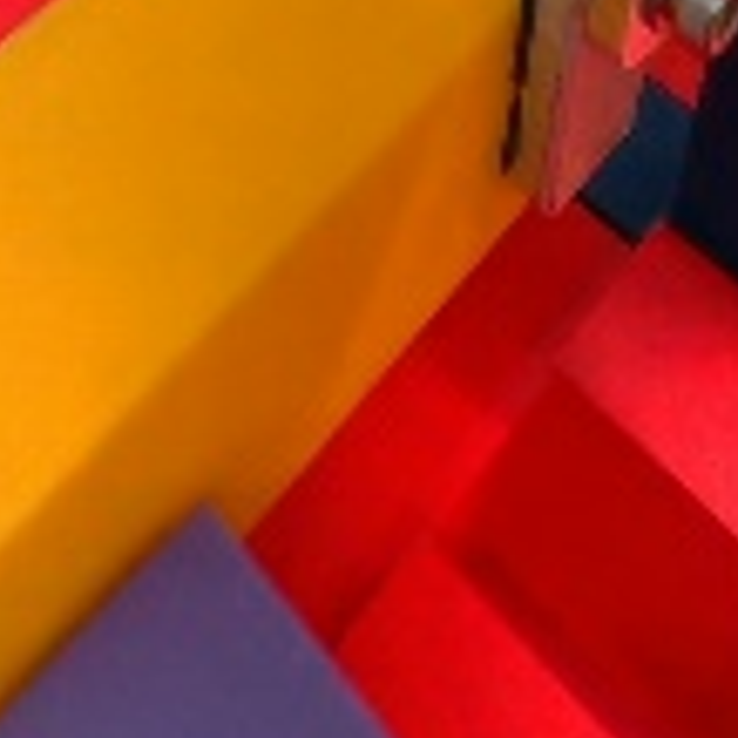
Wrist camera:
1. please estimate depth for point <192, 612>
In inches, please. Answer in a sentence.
It's about 4.1 inches away.
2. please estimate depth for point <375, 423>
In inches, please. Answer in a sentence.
It's about 7.5 inches away.
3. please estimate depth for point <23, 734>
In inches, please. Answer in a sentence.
It's about 3.8 inches away.
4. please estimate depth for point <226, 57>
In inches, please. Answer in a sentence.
It's about 4.4 inches away.
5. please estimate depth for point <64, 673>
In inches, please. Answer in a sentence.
It's about 4.0 inches away.
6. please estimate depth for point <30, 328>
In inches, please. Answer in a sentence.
It's about 3.8 inches away.
